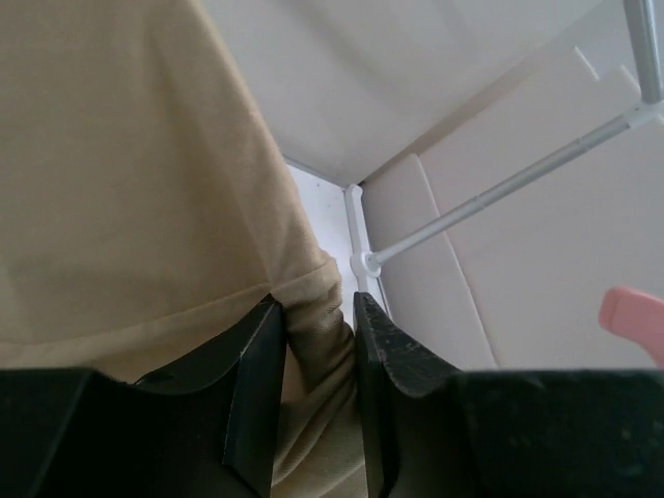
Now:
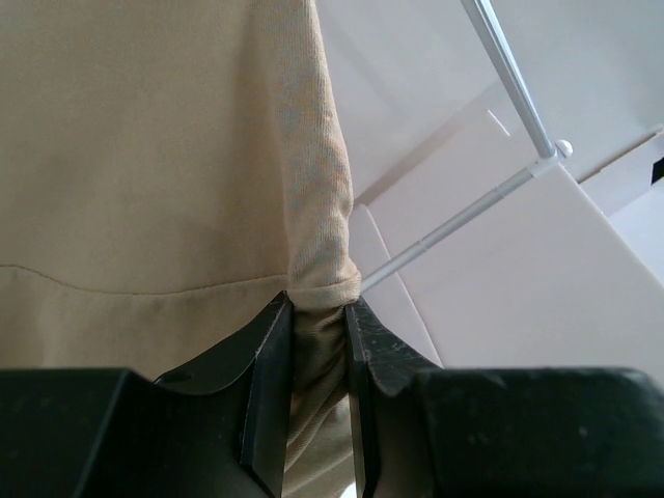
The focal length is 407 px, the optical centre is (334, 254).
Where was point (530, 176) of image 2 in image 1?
[626, 127]
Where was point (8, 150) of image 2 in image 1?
out of view
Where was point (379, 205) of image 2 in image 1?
[432, 156]
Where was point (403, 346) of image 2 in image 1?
on the gripper
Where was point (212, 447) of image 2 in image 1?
on the gripper
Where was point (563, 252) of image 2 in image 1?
[649, 223]
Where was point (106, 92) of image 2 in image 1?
out of view
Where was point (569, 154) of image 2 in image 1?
out of view
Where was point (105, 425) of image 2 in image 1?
on the gripper
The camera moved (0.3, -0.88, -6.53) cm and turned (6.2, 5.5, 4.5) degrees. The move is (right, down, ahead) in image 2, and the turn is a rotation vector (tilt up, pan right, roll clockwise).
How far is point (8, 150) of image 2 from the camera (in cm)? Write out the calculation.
Match in image 1: out of view, so can't triangulate
Depth ~ 20.7 cm
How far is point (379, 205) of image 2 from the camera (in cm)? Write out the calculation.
Match in image 1: (432, 156)
Lens distortion: small
With the camera's turn undone = (432, 156) rotated by (-6.2, -5.5, -4.5) degrees = (384, 197)
Disparity in y = 197 - 205 = -8 px, too small to triangulate
Depth ~ 93.1 cm
